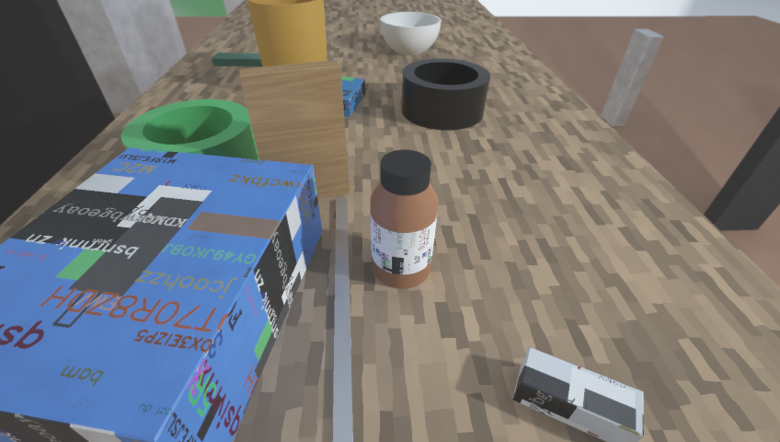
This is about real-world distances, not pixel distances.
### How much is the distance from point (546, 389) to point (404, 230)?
0.11 m

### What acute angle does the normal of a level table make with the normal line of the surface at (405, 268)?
90 deg

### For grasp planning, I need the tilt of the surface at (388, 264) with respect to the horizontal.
90 deg

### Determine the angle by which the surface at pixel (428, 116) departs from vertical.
0 deg

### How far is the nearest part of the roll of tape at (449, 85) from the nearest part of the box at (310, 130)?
0.14 m

